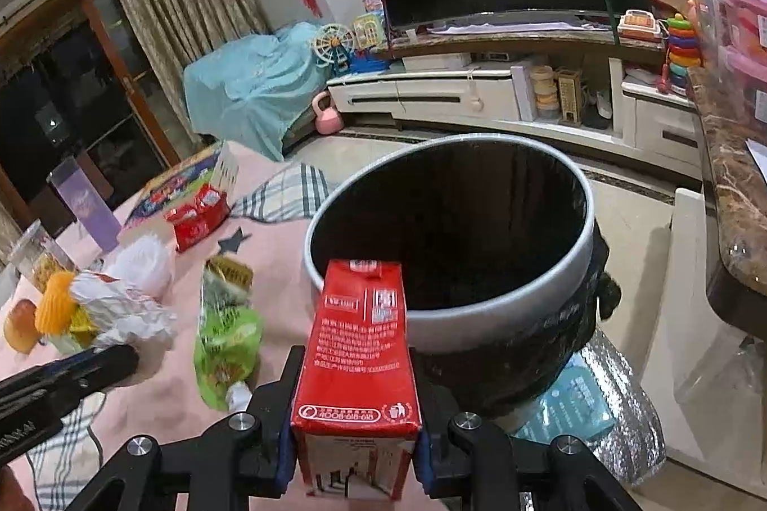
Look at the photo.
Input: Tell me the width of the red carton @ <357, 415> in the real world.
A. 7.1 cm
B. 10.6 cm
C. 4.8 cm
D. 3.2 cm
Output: D
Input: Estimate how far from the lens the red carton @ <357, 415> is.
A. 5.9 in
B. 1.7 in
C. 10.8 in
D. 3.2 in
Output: D
